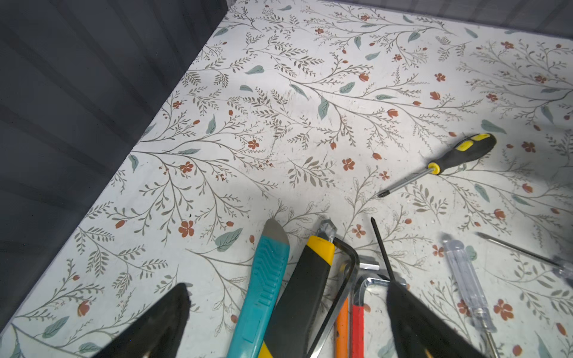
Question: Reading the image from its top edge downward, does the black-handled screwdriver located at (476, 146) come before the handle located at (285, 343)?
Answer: yes

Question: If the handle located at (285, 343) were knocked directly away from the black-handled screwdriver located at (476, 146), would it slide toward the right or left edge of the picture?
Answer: left

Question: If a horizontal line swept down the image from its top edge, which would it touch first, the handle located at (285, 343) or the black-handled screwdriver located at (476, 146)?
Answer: the black-handled screwdriver

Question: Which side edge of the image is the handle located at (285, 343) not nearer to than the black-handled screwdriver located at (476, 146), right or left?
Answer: right

